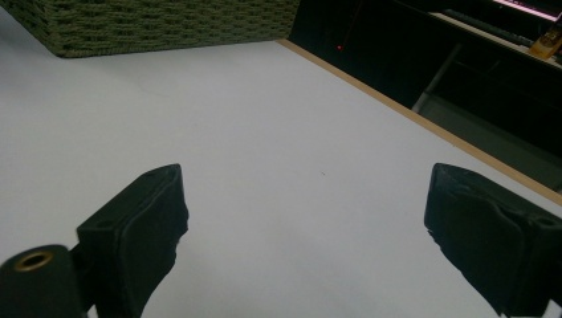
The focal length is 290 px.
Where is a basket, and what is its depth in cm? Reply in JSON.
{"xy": [153, 25], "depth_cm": 31.9}
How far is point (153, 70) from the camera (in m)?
0.303
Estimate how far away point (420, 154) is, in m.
0.338
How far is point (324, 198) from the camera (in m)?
0.229
